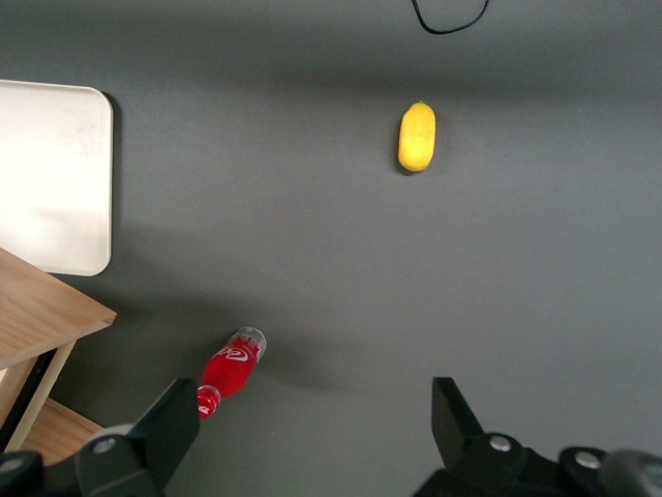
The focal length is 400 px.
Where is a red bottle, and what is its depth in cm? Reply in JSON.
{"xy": [229, 370], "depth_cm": 46.6}
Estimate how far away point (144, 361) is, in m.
0.607
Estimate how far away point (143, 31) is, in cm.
54.7
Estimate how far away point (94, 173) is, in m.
0.573
